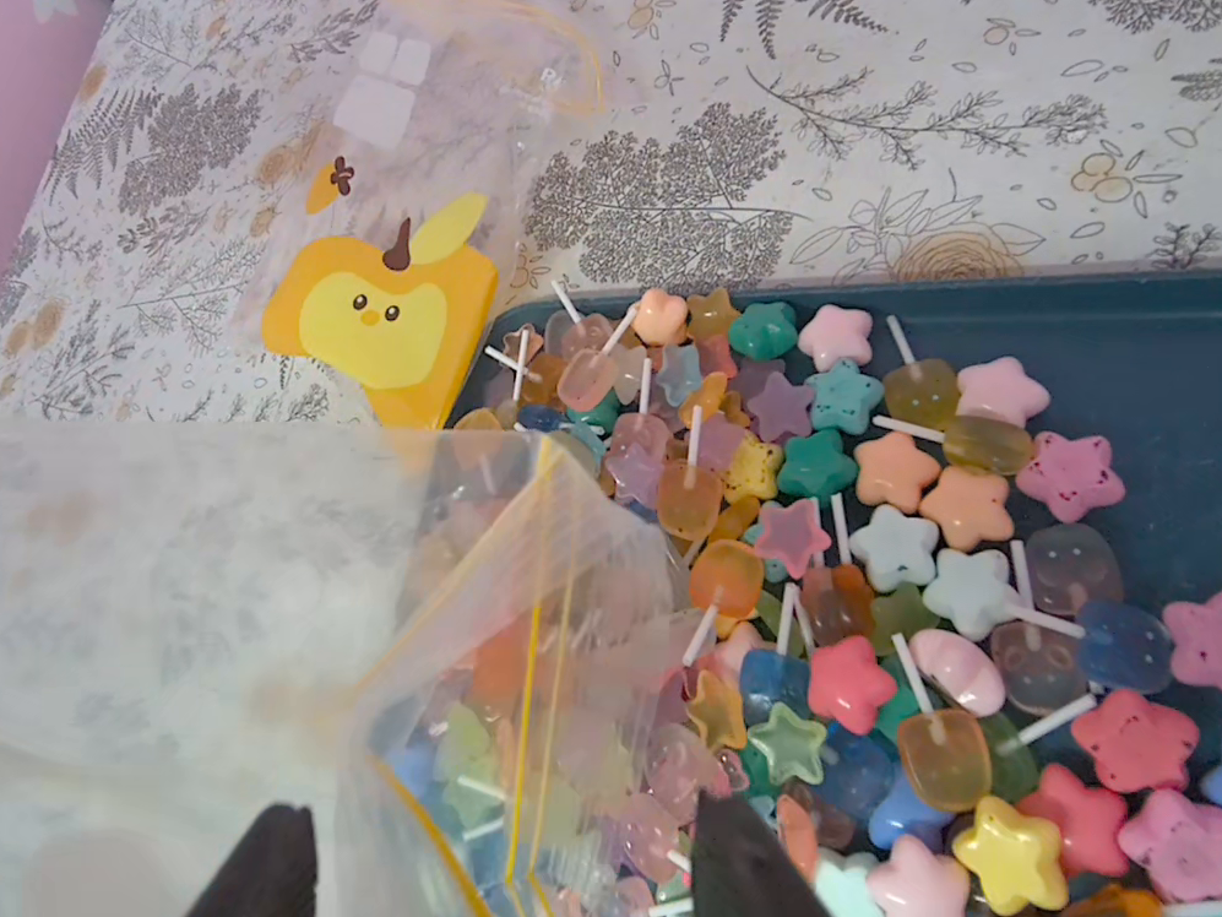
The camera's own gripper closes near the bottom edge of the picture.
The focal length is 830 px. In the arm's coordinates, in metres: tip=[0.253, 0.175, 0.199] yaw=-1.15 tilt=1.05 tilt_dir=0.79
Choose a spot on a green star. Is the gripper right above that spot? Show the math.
Green star: at (794, 736)
Where the gripper would land: (836, 858)
Gap right in the picture ≈ -0.006 m
Gap up in the picture ≈ 0.029 m
Picture right, in the arm's axes = (cos(yaw), sin(yaw)) = (cos(-1.15), sin(-1.15)) = (0.408, -0.913)
Picture up, in the arm's axes = (-sin(yaw), cos(yaw)) = (0.913, 0.408)
Move = gap right * picture right + gap up * picture up = -0.006 * (0.408, -0.913) + 0.029 * (0.913, 0.408) = (0.024, 0.017) m
Goal = tip + move = (0.253, 0.175) + (0.024, 0.017) = (0.277, 0.192) m
Length of the move = sqrt(0.024^2 + 0.017^2) = 0.029 m
Lined up (within 0.02 m)? 0.029 >= 0.02, so no
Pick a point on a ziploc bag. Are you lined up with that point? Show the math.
Ziploc bag: at (483, 77)
Where the gripper would land: (836, 858)
Gap right in the picture ≈ -0.122 m
Gap up in the picture ≈ 0.339 m
Picture right, in the arm's axes = (cos(yaw), sin(yaw)) = (cos(-1.15), sin(-1.15)) = (0.408, -0.913)
Picture up, in the arm's axes = (-sin(yaw), cos(yaw)) = (0.913, 0.408)
Move = gap right * picture right + gap up * picture up = -0.122 * (0.408, -0.913) + 0.339 * (0.913, 0.408) = (0.260, 0.250) m
Goal = tip + move = (0.253, 0.175) + (0.260, 0.250) = (0.513, 0.425) m
Length of the move = sqrt(0.260^2 + 0.250^2) = 0.361 m
Lined up (within 0.02 m)? 0.361 >= 0.02, so no
